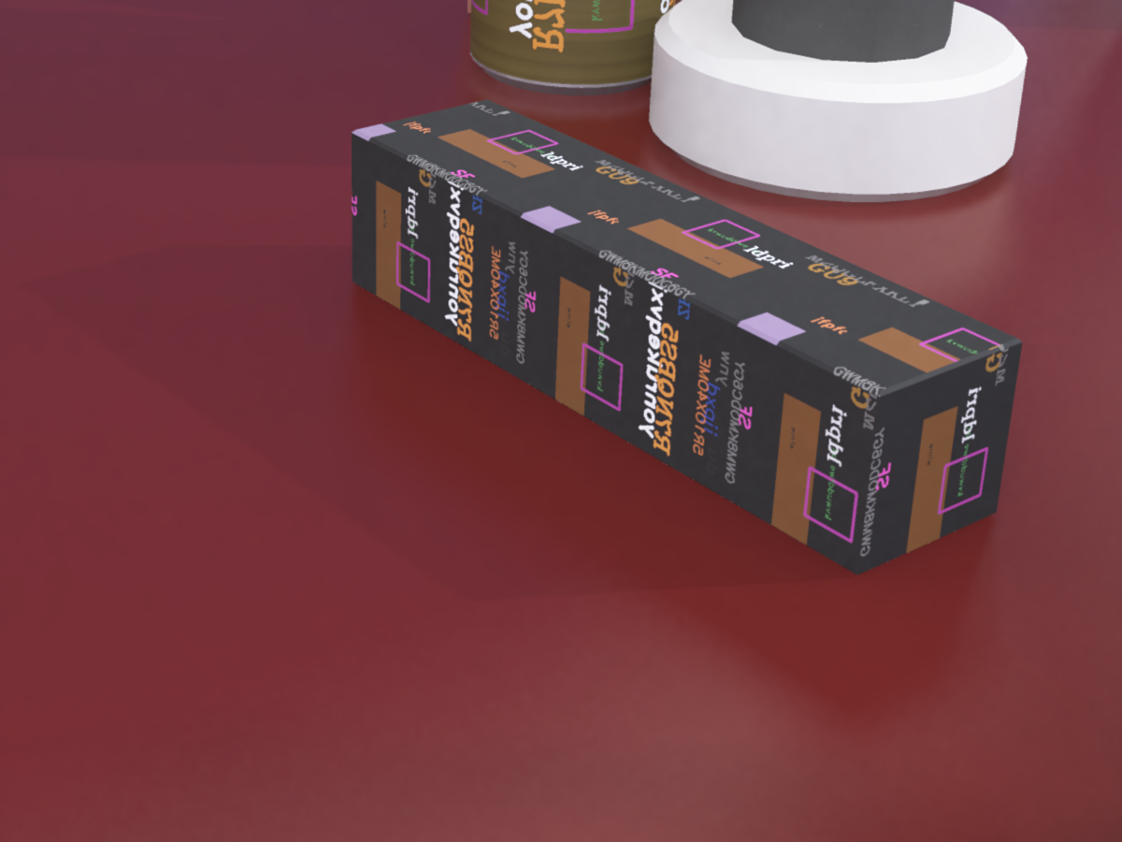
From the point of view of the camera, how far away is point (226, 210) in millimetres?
593

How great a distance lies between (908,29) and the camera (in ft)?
2.03

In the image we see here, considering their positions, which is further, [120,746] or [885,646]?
[885,646]

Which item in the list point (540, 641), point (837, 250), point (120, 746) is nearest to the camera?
point (120, 746)

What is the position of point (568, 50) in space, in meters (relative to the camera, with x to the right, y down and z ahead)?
(0.002, -0.116, 0.679)

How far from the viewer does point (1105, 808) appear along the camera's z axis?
0.37m

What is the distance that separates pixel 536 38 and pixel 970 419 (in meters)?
0.28

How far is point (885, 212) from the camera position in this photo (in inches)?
24.09

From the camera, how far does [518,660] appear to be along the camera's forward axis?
405 millimetres

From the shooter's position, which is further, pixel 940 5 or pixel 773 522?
pixel 940 5

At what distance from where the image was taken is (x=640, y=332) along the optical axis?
468 mm

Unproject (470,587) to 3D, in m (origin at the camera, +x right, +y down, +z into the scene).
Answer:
(-0.018, 0.033, 0.427)

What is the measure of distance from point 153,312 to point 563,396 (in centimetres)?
10.9

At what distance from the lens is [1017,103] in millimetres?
636

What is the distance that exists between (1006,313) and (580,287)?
132mm

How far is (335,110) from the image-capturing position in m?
0.67

